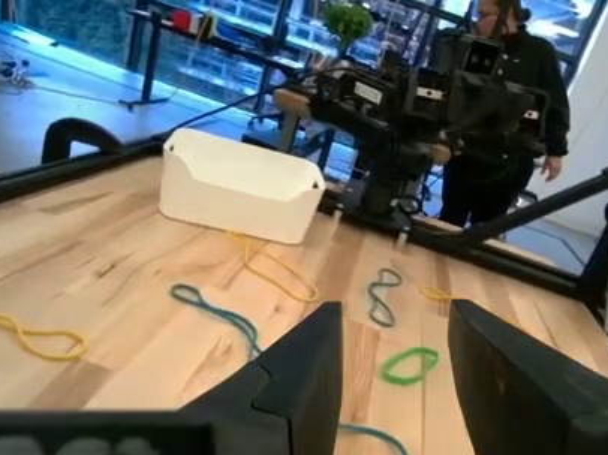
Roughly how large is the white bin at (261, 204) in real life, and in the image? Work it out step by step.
Physical size ≈ 18.3 cm
Edge pixels: (163, 169), (316, 207)
Size in the image = sqrt((316 - 163)^2 + (207 - 169)^2) = 158 px
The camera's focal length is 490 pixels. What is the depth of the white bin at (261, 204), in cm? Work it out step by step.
Distance from the camera = focal length * physical size / size in the image = 490 * 18.3 / 158 = 56.8 cm
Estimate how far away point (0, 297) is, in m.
0.359
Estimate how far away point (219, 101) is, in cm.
447.2
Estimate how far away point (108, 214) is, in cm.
53.3
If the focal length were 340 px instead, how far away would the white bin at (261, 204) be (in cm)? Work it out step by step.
Distance from the camera = focal length * physical size / size in the image = 340 * 18.3 / 158 = 39.4 cm
